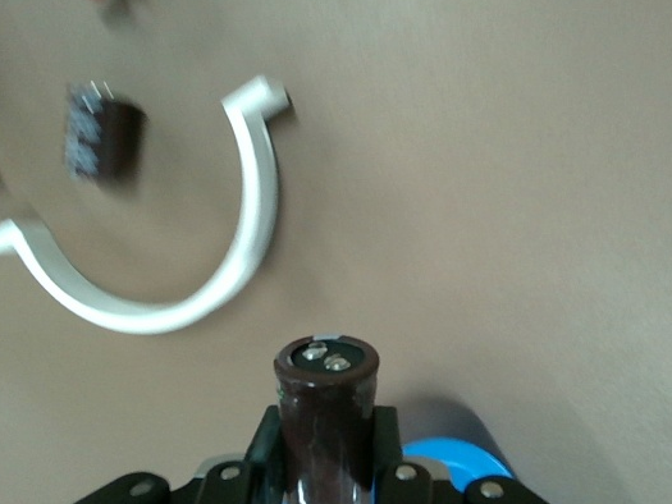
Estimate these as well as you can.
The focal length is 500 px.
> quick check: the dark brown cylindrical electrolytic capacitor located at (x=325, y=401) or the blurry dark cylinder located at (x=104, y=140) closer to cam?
The dark brown cylindrical electrolytic capacitor
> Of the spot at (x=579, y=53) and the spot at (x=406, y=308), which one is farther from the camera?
The spot at (x=406, y=308)
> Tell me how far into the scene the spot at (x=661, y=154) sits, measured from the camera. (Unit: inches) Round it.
Roughly 9 inches
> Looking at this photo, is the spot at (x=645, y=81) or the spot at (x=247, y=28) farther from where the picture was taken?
The spot at (x=247, y=28)
